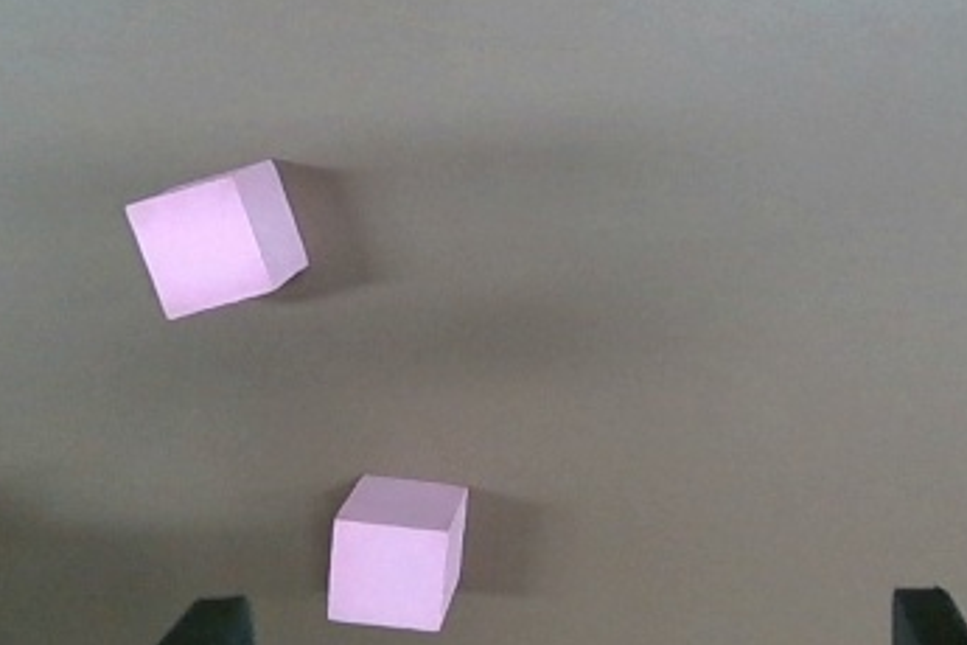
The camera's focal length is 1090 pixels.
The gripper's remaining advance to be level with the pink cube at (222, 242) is 38.8 centimetres.
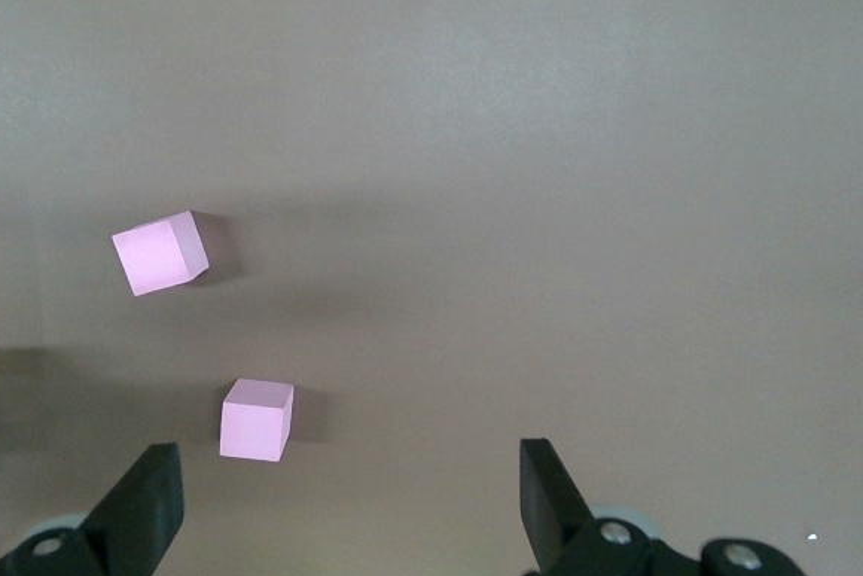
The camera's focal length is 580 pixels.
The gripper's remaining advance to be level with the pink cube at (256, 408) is 40.0 centimetres.
